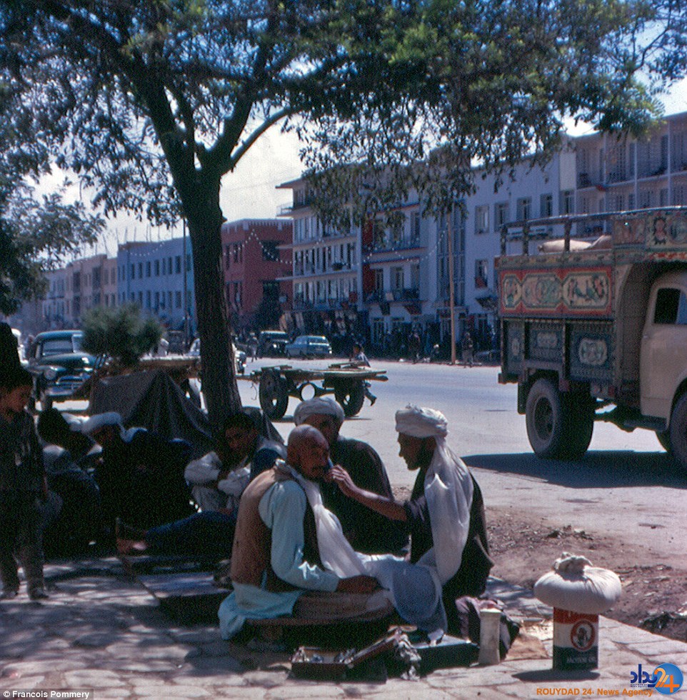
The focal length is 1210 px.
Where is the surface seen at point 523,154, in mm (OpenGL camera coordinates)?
(1727, 1871, -11547)

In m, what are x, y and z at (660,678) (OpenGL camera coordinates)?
(1.38, -1.43, -5.25)

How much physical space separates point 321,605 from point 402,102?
556cm

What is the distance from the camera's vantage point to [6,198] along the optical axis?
22.8 m

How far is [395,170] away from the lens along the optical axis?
474 inches

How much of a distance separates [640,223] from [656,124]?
11.6ft

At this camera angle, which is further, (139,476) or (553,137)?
(553,137)

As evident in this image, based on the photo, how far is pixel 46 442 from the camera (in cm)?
878

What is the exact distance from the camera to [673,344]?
13.2 metres

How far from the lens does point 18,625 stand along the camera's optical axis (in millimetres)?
6223

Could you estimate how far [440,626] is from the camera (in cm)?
572

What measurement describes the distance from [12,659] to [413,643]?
6.01ft

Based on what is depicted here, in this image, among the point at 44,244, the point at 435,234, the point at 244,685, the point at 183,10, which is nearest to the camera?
the point at 244,685

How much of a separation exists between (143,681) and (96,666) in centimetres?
34

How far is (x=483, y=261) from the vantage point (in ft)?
216

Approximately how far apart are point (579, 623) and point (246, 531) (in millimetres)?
1594

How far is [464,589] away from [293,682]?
3.81 feet

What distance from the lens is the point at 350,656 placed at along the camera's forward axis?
525cm

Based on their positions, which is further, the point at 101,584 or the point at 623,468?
the point at 623,468

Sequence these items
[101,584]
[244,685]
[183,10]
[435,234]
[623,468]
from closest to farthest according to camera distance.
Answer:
[244,685] < [101,584] < [183,10] < [623,468] < [435,234]

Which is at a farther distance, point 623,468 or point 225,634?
point 623,468

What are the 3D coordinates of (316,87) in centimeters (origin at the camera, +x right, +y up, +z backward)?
(-22, 215, -989)

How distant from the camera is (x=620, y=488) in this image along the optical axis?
12.3m
